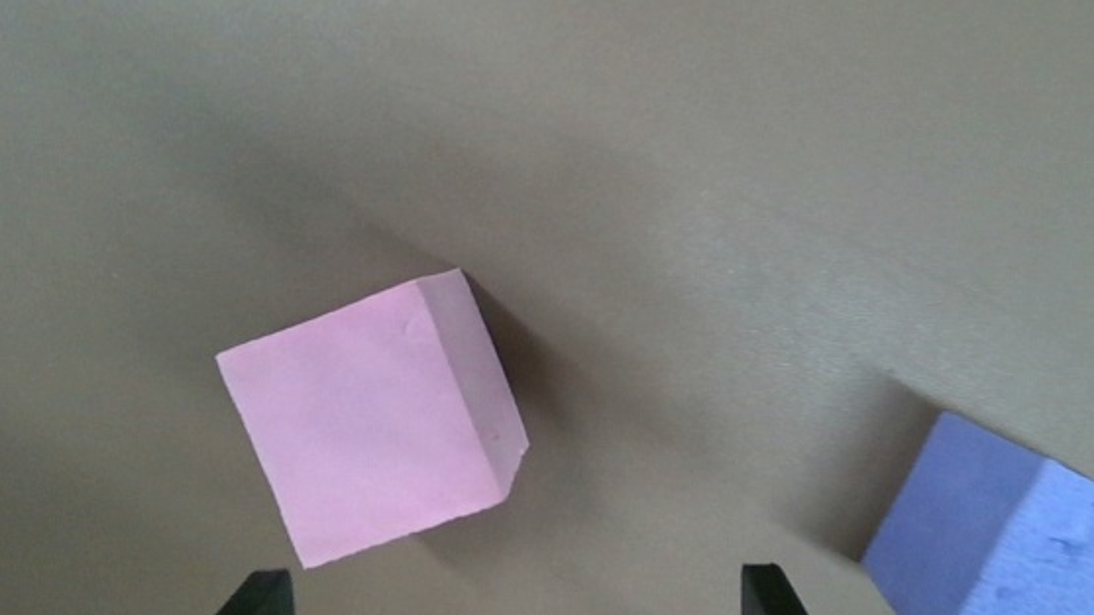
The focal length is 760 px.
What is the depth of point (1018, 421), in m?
0.25
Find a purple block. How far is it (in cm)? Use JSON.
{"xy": [1034, 582], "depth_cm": 18.9}
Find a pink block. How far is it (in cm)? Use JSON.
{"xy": [376, 405], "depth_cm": 19.7}
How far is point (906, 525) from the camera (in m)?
0.24
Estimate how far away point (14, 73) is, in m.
0.26
